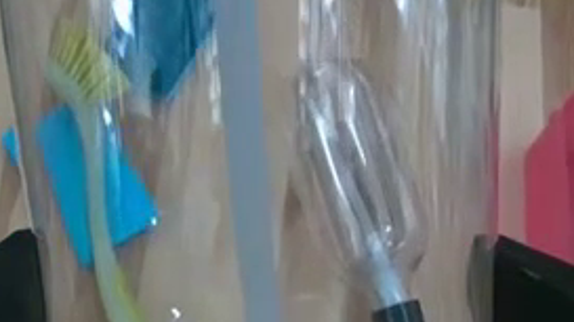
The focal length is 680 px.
Length of the straight line joining the spot at pixel <533, 278> and the spot at pixel <533, 238>, in centimetres?
Answer: approximately 40.8cm
Estimate the camera's range to the spot at pixel <547, 224>. Use centimetres.
Answer: approximately 46.7cm
Depth to the spot at pixel <566, 139>, please. Use centimetres.
Answer: approximately 49.4cm
Could you estimate how much farther the spot at pixel <533, 238> is from the camera than the spot at pixel <533, 278>, in centimetres?
Answer: approximately 38.5cm
Give me the range from the camera to the spot at pixel <505, 34>. Use centimetres.
Answer: approximately 54.6cm
Say how far the spot at pixel <505, 34> is from the spot at pixel <547, 224>. Use centimetres.
Answer: approximately 15.9cm
